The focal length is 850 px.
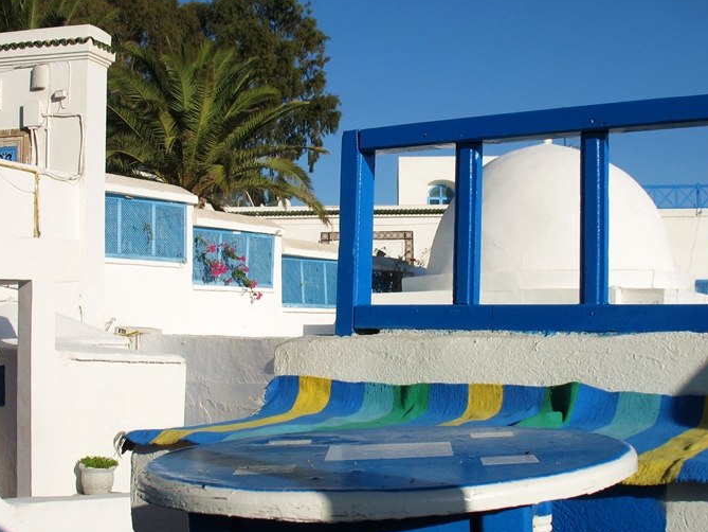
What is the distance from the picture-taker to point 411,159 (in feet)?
87.6

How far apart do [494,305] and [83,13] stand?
23713 mm

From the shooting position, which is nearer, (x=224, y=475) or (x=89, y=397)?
(x=224, y=475)

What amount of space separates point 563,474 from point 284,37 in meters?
30.9

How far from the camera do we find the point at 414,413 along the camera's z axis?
111 inches

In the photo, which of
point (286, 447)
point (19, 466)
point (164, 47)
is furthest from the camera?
point (164, 47)

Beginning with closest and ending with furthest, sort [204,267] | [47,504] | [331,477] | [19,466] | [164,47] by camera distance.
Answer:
[331,477], [47,504], [19,466], [204,267], [164,47]

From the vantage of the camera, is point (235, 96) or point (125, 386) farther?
point (235, 96)

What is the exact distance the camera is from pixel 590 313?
2.85 metres

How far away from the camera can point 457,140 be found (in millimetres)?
3241

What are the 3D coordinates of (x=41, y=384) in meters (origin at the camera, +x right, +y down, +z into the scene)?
(-3.31, 1.25, 9.15)

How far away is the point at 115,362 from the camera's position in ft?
32.7

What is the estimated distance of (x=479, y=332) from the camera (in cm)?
305

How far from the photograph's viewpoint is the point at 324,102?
29998 millimetres

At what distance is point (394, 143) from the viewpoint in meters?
3.34

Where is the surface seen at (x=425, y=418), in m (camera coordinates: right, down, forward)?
(0.23, 0.49, 2.74)

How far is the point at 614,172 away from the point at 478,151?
9.35 meters

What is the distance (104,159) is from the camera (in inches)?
506

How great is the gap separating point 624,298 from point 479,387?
24.6 feet

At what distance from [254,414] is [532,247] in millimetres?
7923

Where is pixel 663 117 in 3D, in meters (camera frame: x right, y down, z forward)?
(1.04, -0.50, 2.85)

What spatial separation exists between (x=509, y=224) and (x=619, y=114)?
8006 mm
